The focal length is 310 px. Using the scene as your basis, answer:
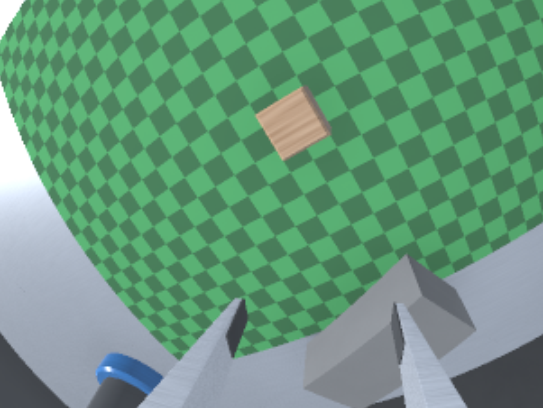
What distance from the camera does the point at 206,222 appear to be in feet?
0.575

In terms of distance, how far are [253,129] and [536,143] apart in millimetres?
152

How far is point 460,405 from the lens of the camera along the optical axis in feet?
0.212

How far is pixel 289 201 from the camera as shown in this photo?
16.0 centimetres

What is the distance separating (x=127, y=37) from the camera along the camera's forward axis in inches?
5.66

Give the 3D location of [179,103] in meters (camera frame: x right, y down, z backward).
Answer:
(-0.049, -0.050, -0.152)

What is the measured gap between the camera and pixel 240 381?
0.234 meters

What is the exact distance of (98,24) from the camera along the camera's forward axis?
144 millimetres

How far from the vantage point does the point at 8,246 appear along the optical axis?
0.244 meters

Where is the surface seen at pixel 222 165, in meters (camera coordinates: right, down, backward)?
(-0.025, -0.020, -0.160)

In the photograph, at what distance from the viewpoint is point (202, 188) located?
167 mm

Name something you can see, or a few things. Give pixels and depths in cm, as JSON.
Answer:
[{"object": "block", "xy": [365, 336], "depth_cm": 14.5}, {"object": "cube", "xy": [294, 123], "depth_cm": 12.2}]
